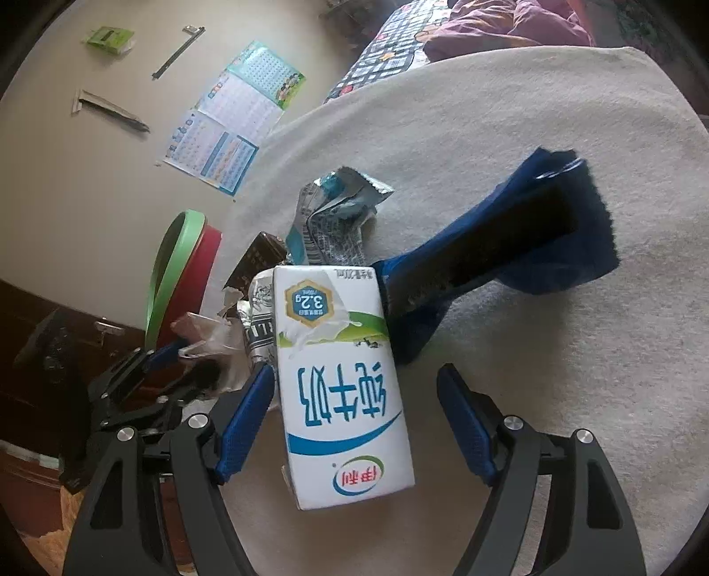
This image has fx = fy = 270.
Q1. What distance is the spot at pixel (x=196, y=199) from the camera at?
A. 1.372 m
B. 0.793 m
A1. A

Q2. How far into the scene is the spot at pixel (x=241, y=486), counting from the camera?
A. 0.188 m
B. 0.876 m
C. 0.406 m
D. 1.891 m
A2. A

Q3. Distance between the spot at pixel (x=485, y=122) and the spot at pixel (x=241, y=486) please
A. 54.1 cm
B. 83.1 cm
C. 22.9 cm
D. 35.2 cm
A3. D

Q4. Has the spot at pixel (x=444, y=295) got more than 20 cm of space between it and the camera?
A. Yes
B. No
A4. B

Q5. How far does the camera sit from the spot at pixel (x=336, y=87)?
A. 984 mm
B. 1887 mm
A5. A

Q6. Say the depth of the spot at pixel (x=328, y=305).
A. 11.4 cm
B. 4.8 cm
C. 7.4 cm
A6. A

